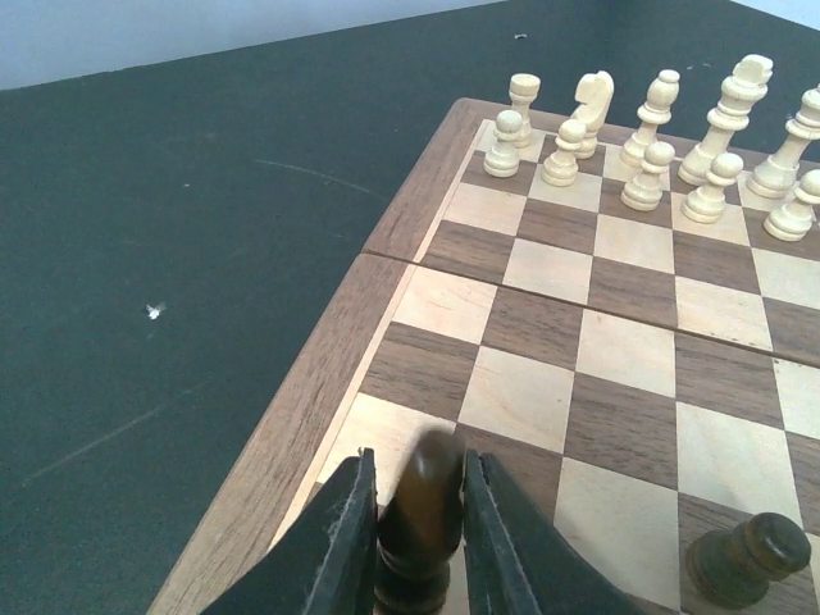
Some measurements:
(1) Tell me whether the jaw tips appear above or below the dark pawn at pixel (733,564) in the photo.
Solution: In the photo, the jaw tips are above the dark pawn at pixel (733,564).
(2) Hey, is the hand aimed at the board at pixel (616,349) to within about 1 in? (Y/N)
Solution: N
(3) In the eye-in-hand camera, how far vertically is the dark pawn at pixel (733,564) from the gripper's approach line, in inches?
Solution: Go 1.0 in down.
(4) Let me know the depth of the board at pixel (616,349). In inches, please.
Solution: Approximately 6.5 in.
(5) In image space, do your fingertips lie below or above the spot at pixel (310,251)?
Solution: In the picture, the fingertips are below the spot at pixel (310,251).
